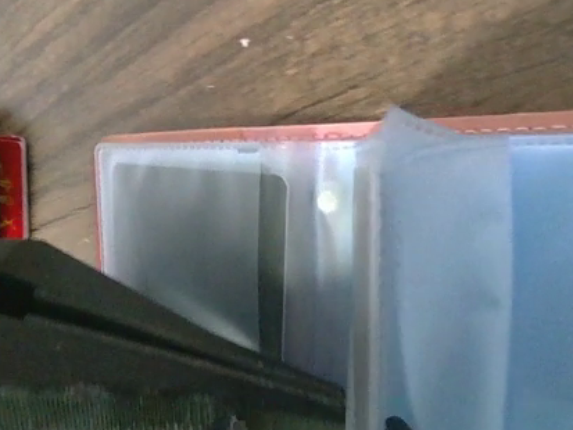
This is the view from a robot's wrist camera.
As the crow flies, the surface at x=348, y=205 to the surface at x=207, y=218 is 4.4 centimeters.
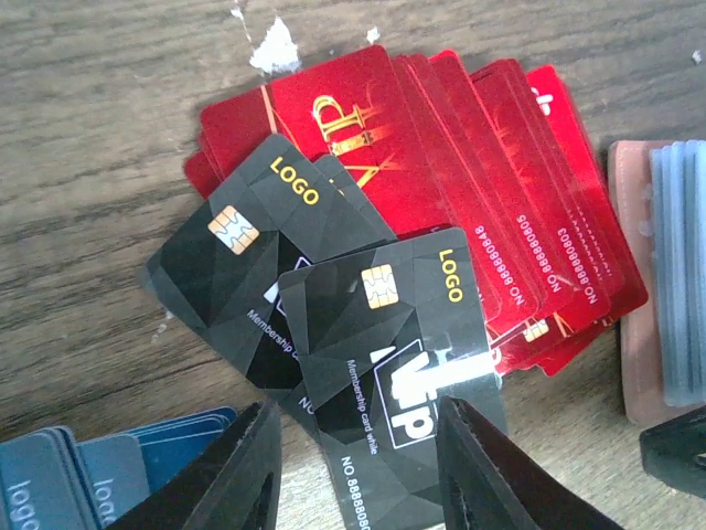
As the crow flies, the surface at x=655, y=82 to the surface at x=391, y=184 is 13.3 centimeters.
